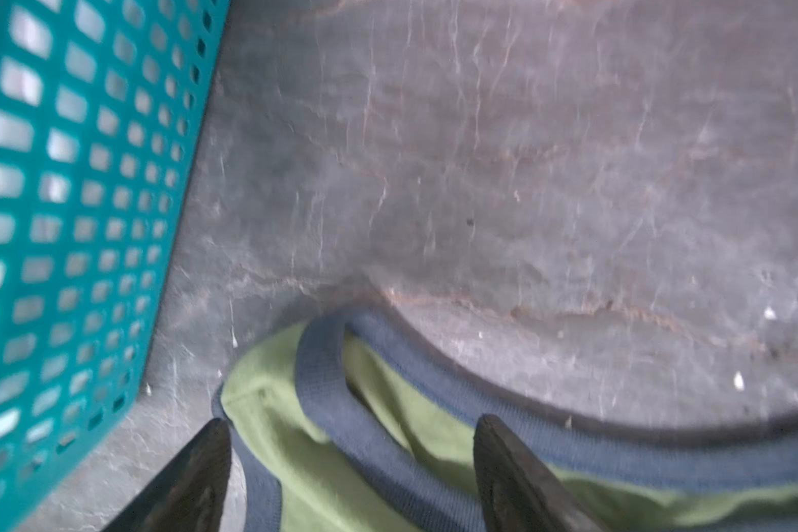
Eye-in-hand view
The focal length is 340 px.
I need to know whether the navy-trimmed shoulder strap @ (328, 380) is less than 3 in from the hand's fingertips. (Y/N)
Y
